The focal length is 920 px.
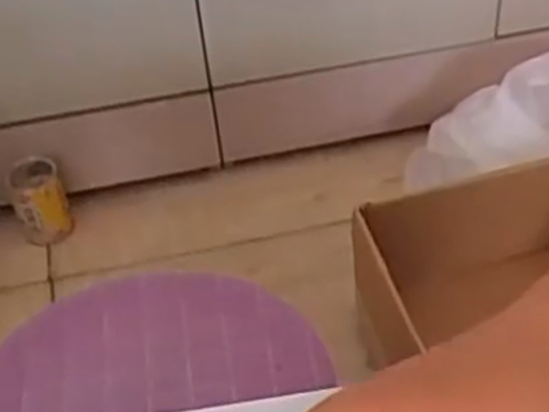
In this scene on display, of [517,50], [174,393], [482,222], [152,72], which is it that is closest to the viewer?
[174,393]

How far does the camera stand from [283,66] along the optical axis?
1.167 meters

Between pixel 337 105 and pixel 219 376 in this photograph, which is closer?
pixel 219 376

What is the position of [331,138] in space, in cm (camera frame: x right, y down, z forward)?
(7.9, -9.2, 126.5)

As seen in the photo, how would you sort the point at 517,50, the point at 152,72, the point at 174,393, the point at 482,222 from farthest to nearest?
the point at 517,50 > the point at 152,72 > the point at 482,222 > the point at 174,393

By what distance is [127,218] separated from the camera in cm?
121.4

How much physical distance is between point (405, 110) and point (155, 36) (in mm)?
363

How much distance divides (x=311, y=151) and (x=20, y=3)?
0.429 meters

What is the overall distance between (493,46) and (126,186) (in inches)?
20.60

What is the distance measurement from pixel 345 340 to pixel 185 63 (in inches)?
15.43

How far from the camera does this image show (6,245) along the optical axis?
1184 mm

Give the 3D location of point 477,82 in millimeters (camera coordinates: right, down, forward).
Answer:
(280, -170, 1264)

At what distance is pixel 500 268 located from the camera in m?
1.045

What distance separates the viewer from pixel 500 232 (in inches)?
40.20

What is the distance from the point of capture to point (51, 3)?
1041 mm

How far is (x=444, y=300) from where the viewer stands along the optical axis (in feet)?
3.379

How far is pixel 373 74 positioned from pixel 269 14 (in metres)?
0.171

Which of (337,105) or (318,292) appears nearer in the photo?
(318,292)

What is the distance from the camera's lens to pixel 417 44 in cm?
119.4

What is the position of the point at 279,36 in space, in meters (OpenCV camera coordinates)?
(0.007, -0.208, 1.147)

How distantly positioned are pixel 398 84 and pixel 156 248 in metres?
0.388

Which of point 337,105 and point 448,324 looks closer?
point 448,324

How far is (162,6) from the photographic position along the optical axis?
107.8 centimetres
